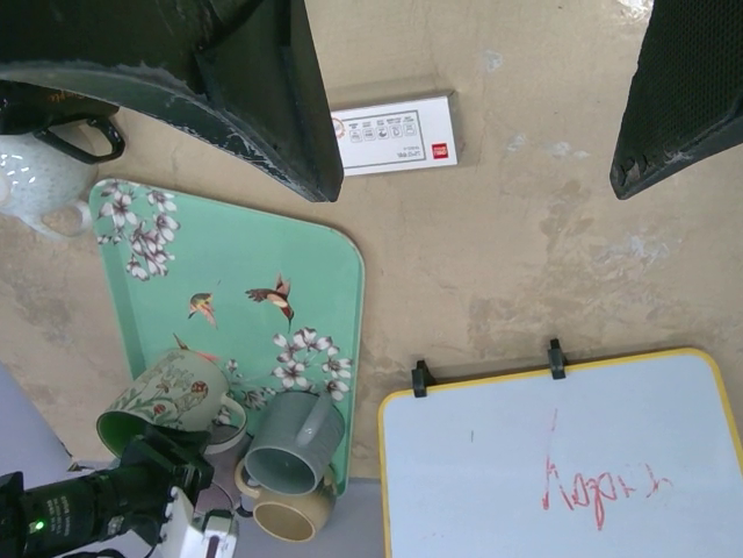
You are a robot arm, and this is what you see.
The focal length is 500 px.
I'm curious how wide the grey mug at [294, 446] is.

~9.2 cm

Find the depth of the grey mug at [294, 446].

~55.8 cm

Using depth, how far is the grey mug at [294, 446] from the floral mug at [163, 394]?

~16.8 cm

